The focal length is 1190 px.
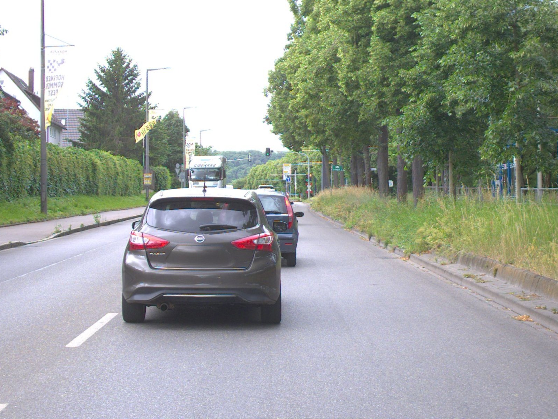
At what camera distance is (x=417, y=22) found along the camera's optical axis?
41.2m

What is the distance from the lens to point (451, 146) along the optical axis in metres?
33.1

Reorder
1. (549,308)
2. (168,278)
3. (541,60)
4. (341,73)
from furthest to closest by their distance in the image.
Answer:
(341,73) > (541,60) > (549,308) > (168,278)

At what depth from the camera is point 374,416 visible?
26.9ft

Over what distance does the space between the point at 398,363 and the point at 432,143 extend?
24.2 meters

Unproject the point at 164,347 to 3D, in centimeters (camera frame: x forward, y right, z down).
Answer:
(1152, -110, 132)

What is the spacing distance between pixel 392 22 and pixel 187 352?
29.8 m

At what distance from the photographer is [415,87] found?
39.9m

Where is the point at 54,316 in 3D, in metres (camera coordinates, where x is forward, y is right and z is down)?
(14.32, -2.69, 1.27)

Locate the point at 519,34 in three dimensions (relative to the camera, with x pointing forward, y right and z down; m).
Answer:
(25.21, 5.08, -3.68)

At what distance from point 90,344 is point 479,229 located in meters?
12.0

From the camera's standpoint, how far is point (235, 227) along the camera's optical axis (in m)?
12.6

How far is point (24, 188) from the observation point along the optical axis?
53775 millimetres

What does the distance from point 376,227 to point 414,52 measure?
635cm

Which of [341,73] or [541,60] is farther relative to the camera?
[341,73]

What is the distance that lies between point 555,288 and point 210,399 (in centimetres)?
794

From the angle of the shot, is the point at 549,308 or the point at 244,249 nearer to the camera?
the point at 244,249

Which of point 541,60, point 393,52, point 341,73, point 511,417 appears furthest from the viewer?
point 341,73

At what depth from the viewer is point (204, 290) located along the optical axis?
40.8 feet

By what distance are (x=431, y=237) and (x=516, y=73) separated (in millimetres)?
3962

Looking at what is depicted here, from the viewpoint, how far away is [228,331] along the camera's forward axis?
1293cm

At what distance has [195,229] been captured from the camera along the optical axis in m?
12.7
